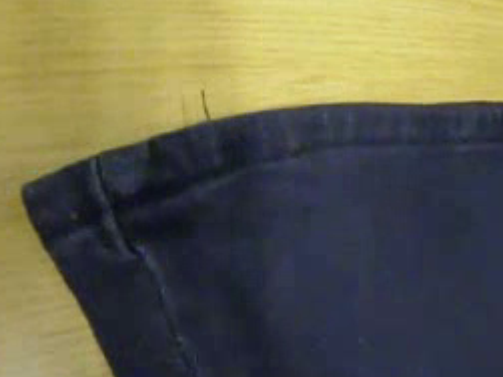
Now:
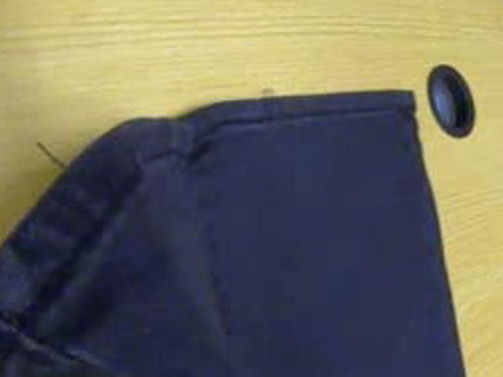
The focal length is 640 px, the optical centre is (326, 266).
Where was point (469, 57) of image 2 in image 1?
out of view
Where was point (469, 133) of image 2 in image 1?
out of view
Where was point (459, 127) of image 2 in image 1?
out of view
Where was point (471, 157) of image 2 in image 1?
out of view
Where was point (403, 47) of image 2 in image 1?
out of view
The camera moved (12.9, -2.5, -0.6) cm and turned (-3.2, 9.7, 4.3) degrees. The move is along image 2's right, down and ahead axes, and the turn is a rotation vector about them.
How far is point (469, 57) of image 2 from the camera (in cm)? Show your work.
Same point in image 1: out of view, so can't triangulate
Depth ≈ 46.2 cm
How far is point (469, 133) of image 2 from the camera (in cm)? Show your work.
Same point in image 1: out of view, so can't triangulate
Depth ≈ 44.7 cm
